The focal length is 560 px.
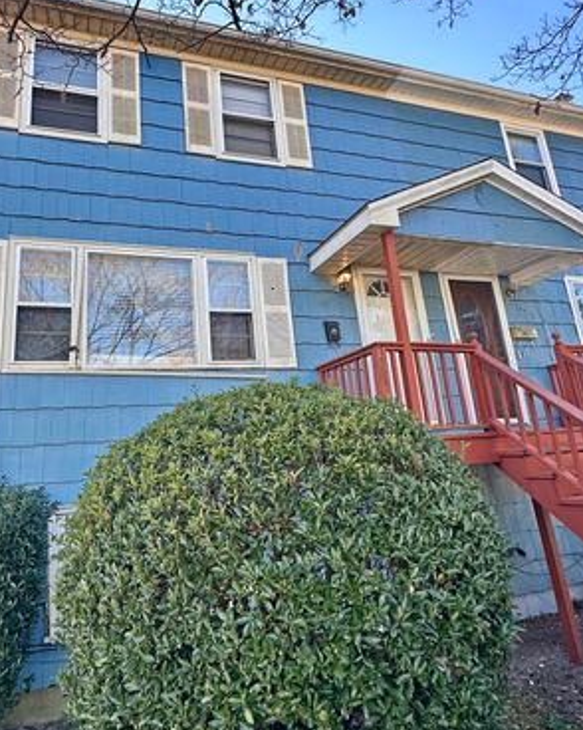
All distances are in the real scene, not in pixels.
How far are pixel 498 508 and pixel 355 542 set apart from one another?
5.04 metres

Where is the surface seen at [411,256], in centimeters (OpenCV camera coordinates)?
(140, -132, 664)

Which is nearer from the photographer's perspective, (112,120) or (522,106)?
(112,120)

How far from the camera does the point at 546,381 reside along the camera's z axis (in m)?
7.69

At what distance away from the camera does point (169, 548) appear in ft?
7.22

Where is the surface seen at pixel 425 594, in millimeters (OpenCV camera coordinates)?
(472, 810, 2220)

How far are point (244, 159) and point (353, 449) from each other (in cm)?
493

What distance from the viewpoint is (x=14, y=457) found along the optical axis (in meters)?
4.82

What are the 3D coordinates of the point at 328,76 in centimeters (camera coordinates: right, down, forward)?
(50, -393, 714)

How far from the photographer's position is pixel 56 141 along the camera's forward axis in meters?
5.48

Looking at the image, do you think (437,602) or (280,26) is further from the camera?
(280,26)

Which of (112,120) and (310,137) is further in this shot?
(310,137)

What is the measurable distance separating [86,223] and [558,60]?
455cm

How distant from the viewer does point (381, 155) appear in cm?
738

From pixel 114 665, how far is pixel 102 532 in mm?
475

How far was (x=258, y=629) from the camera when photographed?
6.78 feet

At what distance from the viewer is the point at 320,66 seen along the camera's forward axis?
6.98 metres

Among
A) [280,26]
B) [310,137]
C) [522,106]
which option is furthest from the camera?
[522,106]

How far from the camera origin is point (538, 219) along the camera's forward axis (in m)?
6.60

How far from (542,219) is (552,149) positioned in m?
3.16

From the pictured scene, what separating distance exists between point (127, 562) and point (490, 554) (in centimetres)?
149

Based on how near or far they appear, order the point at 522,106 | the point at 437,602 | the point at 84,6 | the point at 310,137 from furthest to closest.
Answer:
the point at 522,106 > the point at 310,137 > the point at 84,6 > the point at 437,602

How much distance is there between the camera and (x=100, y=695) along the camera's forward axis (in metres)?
2.24
